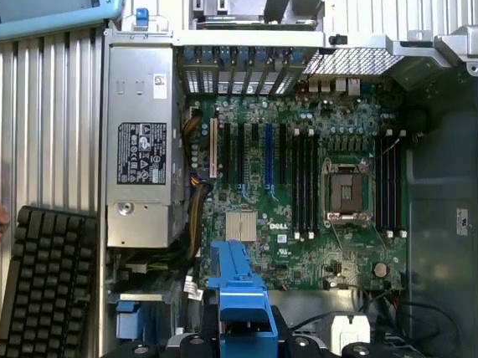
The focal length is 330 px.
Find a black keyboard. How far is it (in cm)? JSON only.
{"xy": [44, 293], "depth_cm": 46.8}
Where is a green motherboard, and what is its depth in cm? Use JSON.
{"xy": [308, 193], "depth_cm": 48.5}
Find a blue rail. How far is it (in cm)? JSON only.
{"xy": [240, 318], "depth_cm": 10.4}
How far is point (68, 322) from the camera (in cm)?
47.1
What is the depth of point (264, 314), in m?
0.10
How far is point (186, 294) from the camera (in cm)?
42.2
